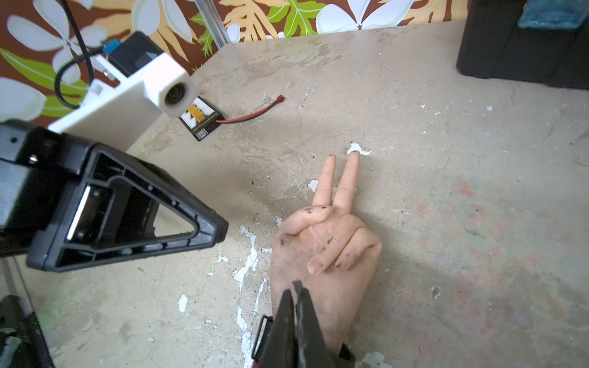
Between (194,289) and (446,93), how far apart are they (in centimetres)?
40.8

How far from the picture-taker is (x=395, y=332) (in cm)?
16.8

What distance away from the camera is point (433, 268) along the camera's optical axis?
183mm

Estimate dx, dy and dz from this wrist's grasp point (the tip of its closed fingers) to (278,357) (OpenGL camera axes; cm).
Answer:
(-0.5, 0.4, 3.6)

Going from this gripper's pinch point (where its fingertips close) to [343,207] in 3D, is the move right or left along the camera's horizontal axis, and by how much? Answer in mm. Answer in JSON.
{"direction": "right", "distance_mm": 47}

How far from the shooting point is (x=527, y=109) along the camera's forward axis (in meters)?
0.24

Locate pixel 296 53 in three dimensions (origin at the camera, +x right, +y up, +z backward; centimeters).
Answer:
(0.9, 29.0, -49.4)

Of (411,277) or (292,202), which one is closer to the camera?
(411,277)

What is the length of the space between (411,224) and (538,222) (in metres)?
0.10

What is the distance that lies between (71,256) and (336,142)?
27.9 centimetres

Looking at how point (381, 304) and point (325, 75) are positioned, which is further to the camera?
point (325, 75)

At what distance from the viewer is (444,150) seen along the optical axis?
0.796ft

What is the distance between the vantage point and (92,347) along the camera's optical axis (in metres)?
0.24

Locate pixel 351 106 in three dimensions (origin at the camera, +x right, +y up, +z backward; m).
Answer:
(0.094, 0.115, -0.333)

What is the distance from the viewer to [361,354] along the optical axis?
0.17 meters

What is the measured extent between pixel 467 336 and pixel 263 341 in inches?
6.02

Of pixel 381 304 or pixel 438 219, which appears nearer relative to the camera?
pixel 381 304

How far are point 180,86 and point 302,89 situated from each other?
0.28 m

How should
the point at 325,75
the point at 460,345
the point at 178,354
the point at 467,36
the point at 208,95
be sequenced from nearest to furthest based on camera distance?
the point at 460,345 < the point at 178,354 < the point at 467,36 < the point at 325,75 < the point at 208,95

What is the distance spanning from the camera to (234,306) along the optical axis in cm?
21.7

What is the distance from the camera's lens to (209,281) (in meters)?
0.24

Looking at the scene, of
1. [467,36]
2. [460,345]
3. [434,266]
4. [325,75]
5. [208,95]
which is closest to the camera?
[460,345]

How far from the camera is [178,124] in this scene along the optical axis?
0.48 metres

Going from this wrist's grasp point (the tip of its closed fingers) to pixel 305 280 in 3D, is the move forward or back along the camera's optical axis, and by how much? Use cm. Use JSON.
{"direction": "forward", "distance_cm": 6.1}

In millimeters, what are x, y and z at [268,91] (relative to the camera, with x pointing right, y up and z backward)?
(-52, 182, -436)

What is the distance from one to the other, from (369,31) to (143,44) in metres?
0.47

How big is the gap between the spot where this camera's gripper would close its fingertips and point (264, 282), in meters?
0.14
